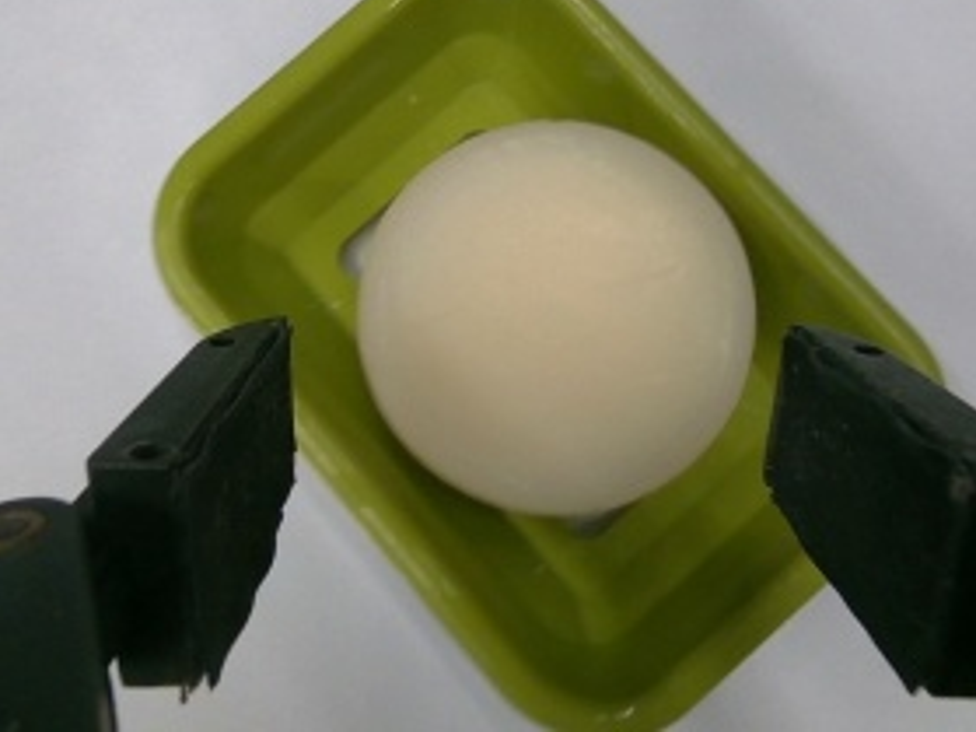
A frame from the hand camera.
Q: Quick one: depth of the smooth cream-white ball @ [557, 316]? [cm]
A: Roughly 12.2 cm.
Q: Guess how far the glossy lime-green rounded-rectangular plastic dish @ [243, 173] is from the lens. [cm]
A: I'd say 14.2 cm.
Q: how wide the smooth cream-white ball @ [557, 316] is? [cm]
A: Probably around 6.5 cm.
